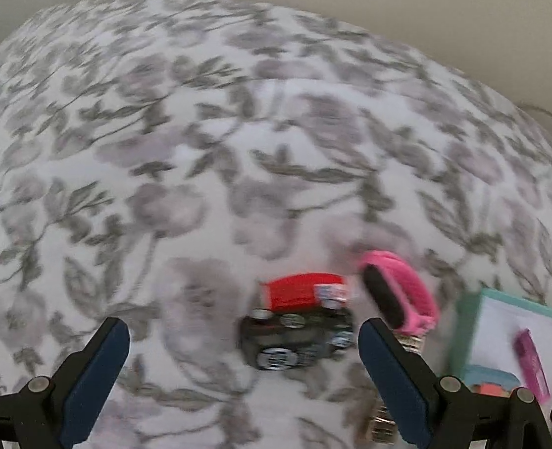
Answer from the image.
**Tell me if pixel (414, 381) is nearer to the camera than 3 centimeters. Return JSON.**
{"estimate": false}

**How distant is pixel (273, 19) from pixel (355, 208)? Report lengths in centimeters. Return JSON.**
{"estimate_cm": 27.8}

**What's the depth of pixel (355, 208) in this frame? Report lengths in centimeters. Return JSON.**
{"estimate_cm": 22.9}

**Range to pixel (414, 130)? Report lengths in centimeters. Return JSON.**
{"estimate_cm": 26.3}

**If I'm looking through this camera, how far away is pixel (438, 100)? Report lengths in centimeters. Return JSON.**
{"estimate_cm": 28.3}

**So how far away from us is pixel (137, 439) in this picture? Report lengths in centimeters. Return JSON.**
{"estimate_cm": 15.7}

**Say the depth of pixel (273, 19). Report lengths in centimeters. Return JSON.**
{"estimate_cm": 33.0}

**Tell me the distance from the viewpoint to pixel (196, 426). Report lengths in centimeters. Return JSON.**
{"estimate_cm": 16.5}

